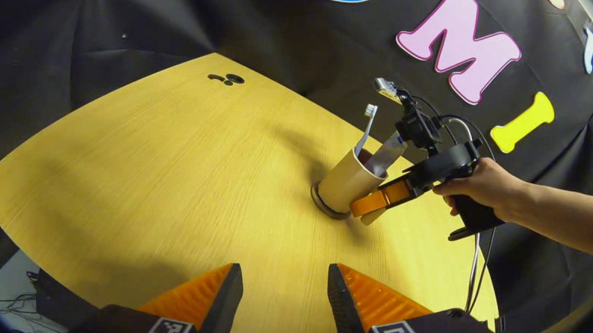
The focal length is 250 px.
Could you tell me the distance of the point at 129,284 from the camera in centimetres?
17.0

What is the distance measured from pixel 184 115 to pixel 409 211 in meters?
0.561

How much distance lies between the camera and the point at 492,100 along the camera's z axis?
1.870 ft

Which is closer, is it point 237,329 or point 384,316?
point 384,316

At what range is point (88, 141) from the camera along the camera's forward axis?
24.6 cm

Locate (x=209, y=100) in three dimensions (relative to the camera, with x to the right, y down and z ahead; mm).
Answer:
(-182, -157, 470)

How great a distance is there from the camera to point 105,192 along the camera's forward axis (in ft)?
0.727

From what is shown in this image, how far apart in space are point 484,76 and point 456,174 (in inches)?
21.86

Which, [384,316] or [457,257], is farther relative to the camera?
[457,257]

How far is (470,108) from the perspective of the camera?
0.613 meters

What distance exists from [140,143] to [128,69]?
428 millimetres

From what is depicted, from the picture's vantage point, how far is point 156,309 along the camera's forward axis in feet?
0.263

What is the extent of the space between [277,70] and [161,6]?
1.384 feet

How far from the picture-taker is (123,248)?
0.636 feet

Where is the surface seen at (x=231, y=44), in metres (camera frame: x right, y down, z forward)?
(-0.192, -0.415, 0.620)

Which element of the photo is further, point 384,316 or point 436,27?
point 436,27

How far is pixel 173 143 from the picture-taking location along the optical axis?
33.9 centimetres

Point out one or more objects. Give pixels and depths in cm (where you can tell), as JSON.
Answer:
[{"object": "white-and-blue toothpaste tube", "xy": [388, 151], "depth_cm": 36.7}, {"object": "cream cup", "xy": [343, 183], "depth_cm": 37.8}, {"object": "yellow table", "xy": [147, 171], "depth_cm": 27.9}, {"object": "white toothbrush", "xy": [371, 113]}, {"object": "round coaster", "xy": [322, 206], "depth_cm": 39.8}]
